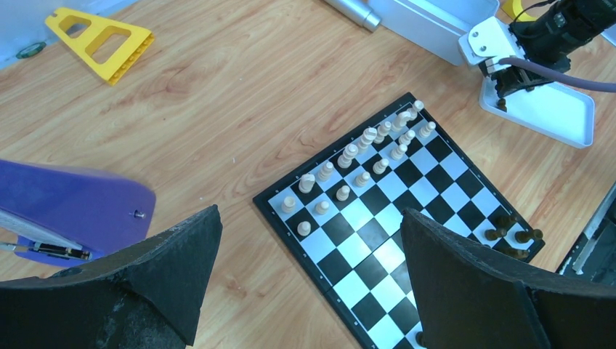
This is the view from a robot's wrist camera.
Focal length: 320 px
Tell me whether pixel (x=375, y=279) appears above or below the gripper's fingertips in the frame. below
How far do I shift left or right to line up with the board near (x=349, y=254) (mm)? right 45
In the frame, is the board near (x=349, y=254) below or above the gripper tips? below
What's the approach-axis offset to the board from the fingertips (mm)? 87
